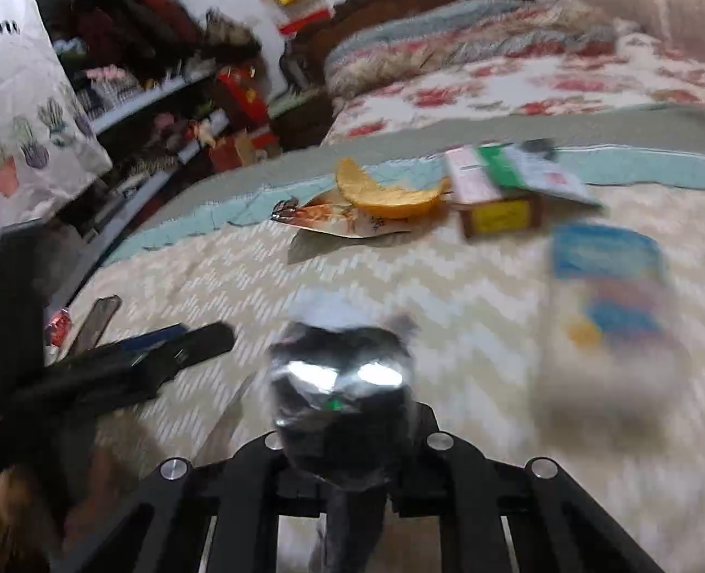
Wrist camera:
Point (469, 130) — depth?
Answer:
Approximately 14.9 inches
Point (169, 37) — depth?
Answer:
Approximately 47.8 inches
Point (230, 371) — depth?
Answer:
Approximately 8.2 inches
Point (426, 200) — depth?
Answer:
Approximately 9.3 inches
